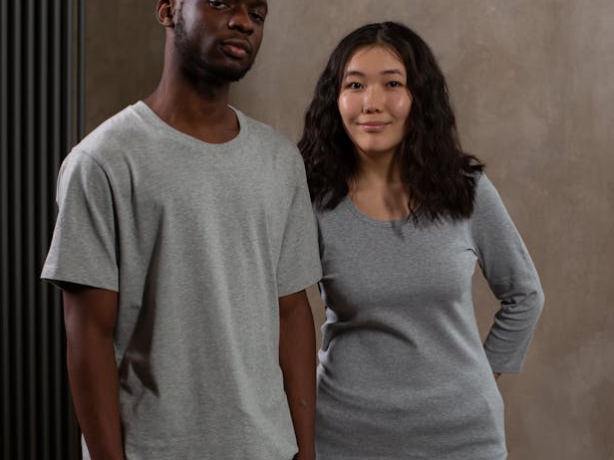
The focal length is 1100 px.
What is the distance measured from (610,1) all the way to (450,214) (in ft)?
3.10

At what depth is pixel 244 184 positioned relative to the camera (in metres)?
1.59

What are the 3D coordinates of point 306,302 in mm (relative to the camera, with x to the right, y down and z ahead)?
(-1, 114, 1738)

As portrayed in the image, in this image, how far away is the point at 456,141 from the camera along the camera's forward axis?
1922mm

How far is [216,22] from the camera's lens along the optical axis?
157 centimetres

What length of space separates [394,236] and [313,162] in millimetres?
199

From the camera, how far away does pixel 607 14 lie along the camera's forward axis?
251 centimetres

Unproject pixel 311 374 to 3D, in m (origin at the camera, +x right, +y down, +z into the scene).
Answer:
(0.01, 0.23, 1.72)

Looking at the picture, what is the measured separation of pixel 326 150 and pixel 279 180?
25 centimetres

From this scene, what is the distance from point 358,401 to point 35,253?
1408 mm

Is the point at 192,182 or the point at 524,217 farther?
the point at 524,217

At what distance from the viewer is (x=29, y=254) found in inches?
114

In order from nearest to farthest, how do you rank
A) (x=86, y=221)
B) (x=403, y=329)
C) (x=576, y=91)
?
(x=86, y=221), (x=403, y=329), (x=576, y=91)

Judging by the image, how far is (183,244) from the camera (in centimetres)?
153

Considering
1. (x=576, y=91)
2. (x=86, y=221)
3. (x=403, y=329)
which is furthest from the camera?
(x=576, y=91)

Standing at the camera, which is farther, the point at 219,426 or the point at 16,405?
the point at 16,405

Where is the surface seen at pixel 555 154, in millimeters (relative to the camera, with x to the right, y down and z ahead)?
(596, -181, 2620)

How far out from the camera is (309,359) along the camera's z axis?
1.72 m

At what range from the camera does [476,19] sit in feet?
9.06

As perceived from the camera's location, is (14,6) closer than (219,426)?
No

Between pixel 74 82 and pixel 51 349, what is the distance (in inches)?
28.6

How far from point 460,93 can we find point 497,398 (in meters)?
1.16

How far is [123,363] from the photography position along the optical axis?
1.55 m
